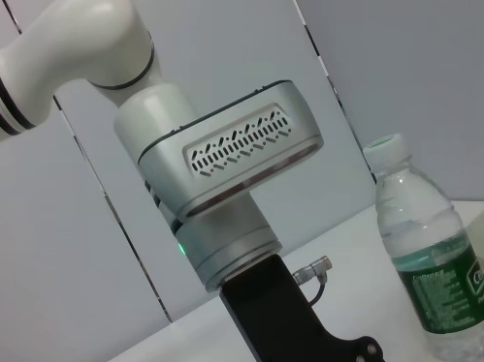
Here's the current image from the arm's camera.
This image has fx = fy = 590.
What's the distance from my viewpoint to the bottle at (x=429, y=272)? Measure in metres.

0.43m

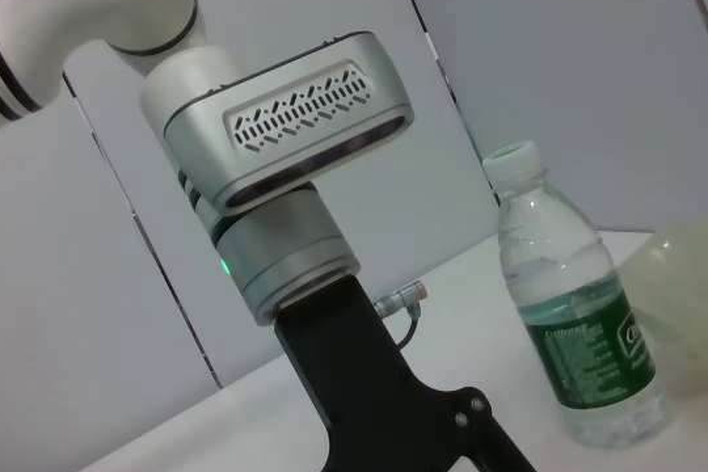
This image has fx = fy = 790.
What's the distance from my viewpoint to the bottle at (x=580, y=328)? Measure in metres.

0.44m

